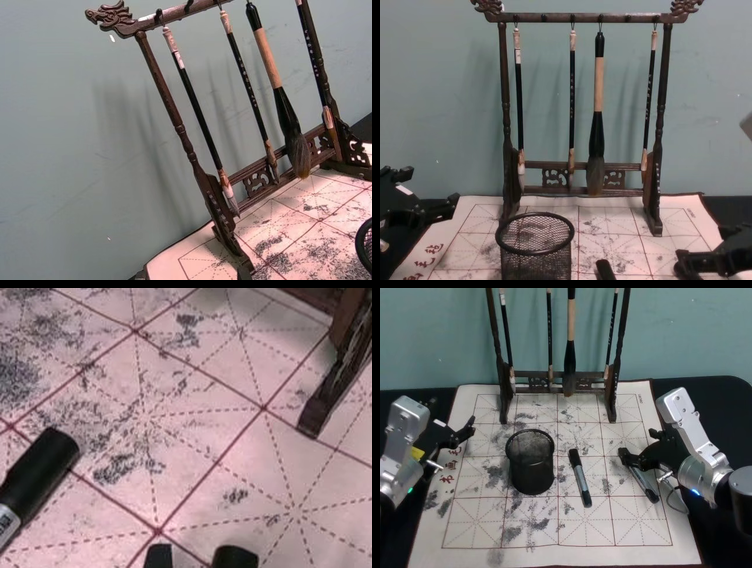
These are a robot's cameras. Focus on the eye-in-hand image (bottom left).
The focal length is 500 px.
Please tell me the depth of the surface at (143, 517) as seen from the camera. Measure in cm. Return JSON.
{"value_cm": 25}
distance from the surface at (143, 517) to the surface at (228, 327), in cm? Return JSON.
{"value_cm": 15}
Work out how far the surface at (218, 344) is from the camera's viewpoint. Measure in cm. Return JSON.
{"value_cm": 33}
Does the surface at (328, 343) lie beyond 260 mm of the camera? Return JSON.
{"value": true}
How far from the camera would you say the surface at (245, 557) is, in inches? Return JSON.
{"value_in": 9}
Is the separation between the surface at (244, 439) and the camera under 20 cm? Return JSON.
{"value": false}
